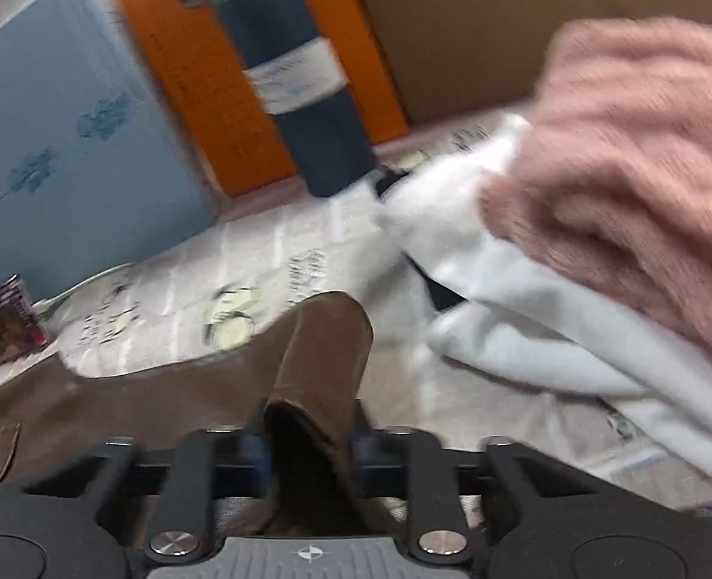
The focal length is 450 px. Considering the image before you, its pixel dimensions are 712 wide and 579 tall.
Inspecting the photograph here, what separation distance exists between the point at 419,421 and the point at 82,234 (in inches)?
14.50

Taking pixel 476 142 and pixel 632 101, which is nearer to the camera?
pixel 632 101

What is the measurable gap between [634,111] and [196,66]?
0.354 m

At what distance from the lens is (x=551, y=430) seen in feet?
0.460

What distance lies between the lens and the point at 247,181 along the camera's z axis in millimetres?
423

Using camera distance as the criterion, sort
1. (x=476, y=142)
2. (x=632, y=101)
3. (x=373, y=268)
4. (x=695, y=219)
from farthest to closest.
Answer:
(x=476, y=142) > (x=373, y=268) > (x=632, y=101) > (x=695, y=219)

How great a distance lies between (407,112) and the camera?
1.311 feet

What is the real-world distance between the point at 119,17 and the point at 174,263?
0.232 meters

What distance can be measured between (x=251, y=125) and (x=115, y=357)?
23.8 centimetres

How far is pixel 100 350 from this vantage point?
297 mm

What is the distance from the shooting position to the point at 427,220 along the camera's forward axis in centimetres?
18.8

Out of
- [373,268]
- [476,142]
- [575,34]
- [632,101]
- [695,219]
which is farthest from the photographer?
[476,142]

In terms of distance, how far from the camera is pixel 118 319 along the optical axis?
32.3 centimetres

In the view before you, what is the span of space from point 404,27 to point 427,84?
2.20 inches

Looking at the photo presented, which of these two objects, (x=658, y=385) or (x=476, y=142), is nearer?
(x=658, y=385)

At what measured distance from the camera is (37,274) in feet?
1.241

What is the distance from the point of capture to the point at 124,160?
35.9 cm

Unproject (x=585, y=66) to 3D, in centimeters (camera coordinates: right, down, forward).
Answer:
(9.0, -8.5, 14.6)

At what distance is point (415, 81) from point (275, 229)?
0.187 metres

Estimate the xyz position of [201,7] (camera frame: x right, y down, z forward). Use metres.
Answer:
(-0.123, -0.241, 0.318)

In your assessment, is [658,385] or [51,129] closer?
[658,385]

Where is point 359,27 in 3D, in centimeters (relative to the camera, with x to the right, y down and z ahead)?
(0.8, -22.2, 34.3)

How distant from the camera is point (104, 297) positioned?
0.361 m
